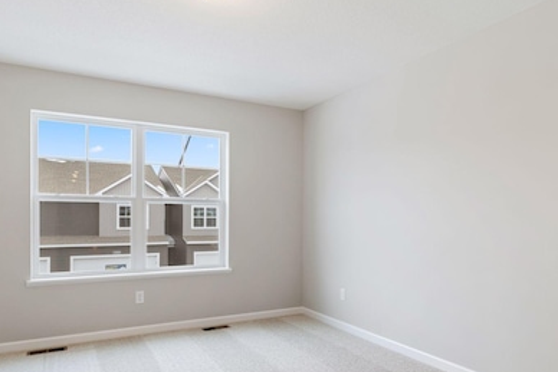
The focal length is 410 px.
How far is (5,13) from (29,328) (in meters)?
2.57

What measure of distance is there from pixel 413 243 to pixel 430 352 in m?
0.89

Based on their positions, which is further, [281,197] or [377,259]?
[281,197]

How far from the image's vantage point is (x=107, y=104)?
13.7 feet

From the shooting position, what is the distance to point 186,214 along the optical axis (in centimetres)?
462

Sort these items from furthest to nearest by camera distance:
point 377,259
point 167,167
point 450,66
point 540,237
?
point 167,167
point 377,259
point 450,66
point 540,237

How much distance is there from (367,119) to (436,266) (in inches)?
63.3

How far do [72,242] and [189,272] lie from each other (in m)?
1.15

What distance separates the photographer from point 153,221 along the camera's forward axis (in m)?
4.42

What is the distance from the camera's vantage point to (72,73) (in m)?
4.04

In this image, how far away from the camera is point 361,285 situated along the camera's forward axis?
155 inches

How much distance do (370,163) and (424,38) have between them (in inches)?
49.4

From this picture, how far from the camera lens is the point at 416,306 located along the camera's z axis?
10.8 feet

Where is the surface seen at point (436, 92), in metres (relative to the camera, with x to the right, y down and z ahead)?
(1.27, -0.74, 3.27)

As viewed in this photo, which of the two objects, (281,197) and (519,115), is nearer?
(519,115)

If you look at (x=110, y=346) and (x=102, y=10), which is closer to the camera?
(x=102, y=10)

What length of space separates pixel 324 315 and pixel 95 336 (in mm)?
2328

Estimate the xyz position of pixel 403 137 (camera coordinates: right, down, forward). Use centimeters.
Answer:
(111, -42, 357)

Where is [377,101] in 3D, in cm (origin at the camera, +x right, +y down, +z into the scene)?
(95, -80, 391)

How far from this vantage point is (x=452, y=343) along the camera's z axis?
295 centimetres

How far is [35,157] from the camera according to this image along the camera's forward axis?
12.9 feet

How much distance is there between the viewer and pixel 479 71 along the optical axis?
291 cm

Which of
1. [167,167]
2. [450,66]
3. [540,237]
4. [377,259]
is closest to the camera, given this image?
[540,237]
